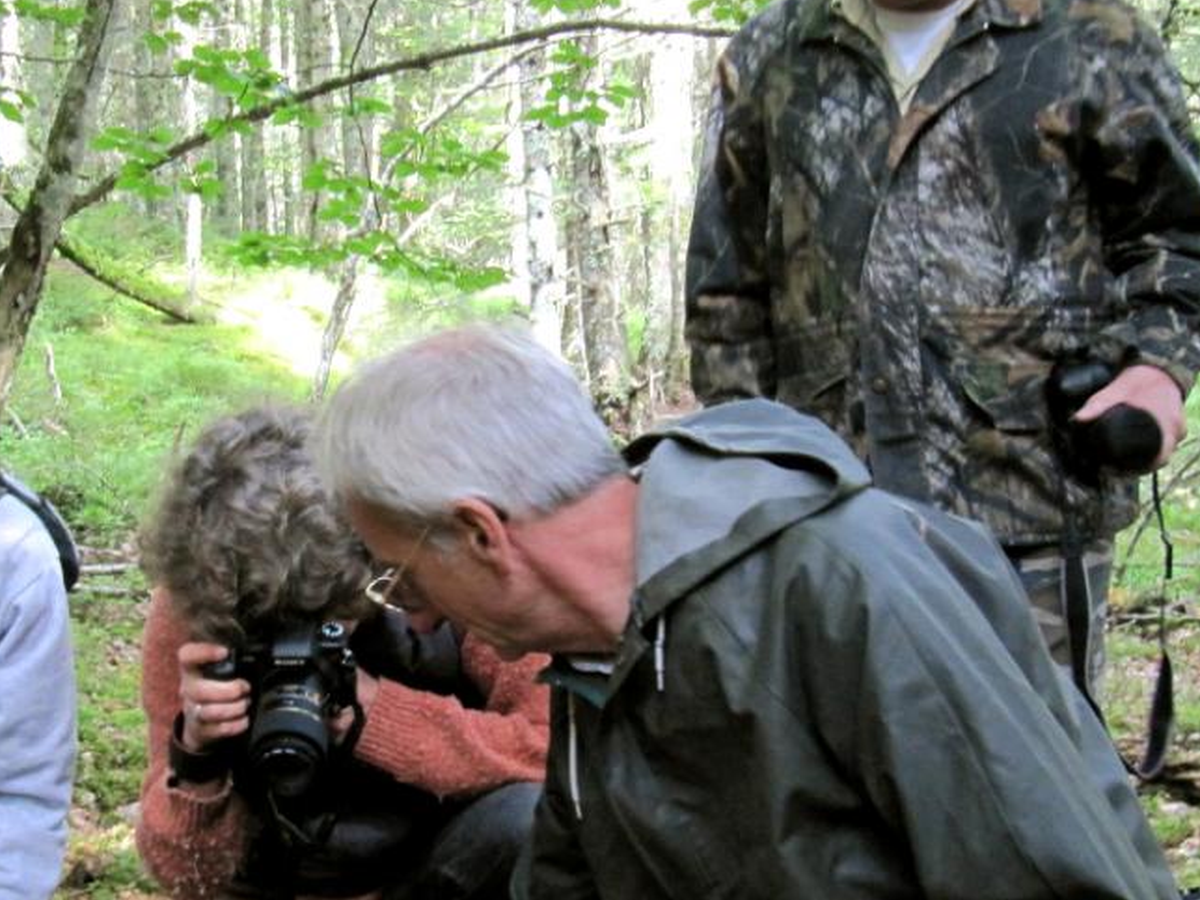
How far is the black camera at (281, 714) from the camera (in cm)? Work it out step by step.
Opposite edges: (311, 621), (297, 833)
Actual size: about 32.4 cm
Size in the image = sqrt((311 - 297)^2 + (833 - 621)^2) = 212 px
Focal length: about 1720 px
Depth = focal length * actual size / size in the image = 1720 * 32.4 / 212 = 262.9 cm
